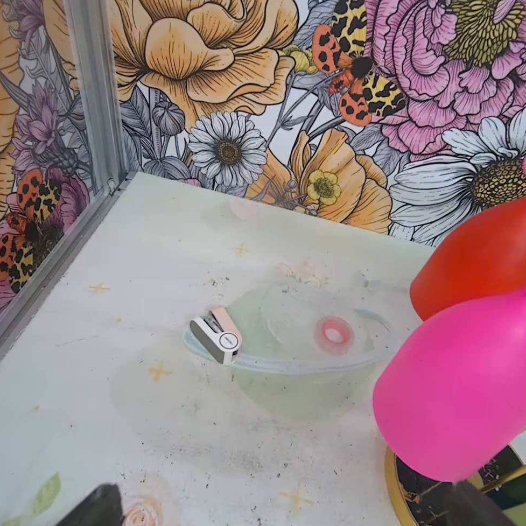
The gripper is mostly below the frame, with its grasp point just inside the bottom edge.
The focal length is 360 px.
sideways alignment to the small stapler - left by 76 mm
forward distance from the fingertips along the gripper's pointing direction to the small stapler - 291 mm
